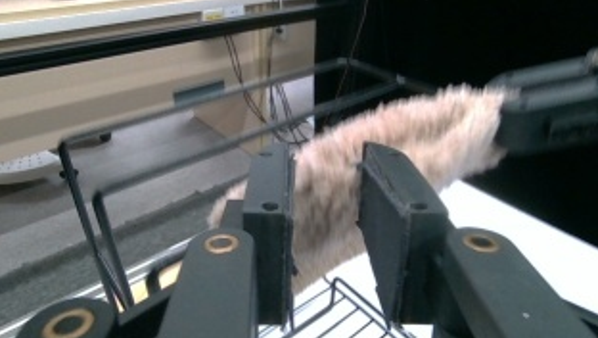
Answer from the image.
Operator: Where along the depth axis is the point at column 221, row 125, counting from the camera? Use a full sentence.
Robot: The z-distance from the camera to the point at column 221, row 125 is 1980 mm.
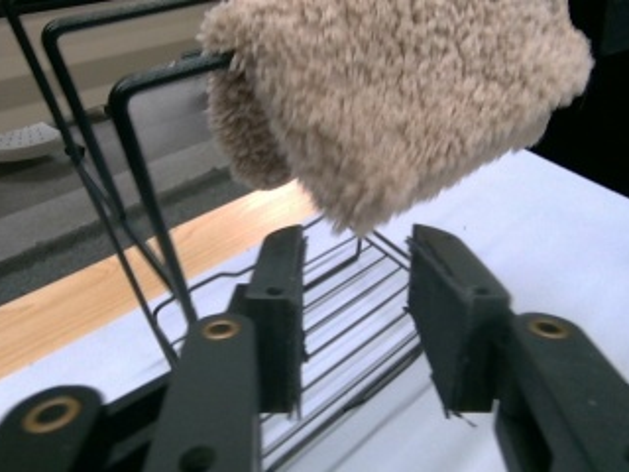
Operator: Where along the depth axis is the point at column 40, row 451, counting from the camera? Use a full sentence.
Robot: The z-distance from the camera to the point at column 40, row 451 is 50 mm.
